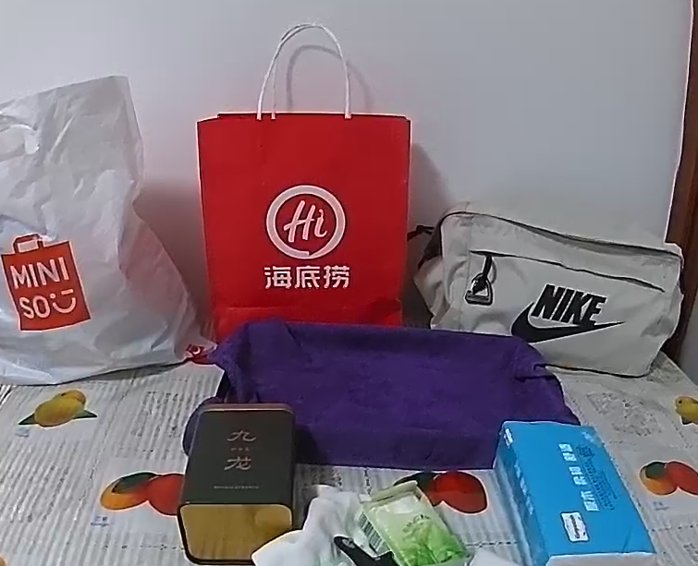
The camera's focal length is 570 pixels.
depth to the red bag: 0.628 m
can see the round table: no
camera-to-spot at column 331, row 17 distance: 0.675 m
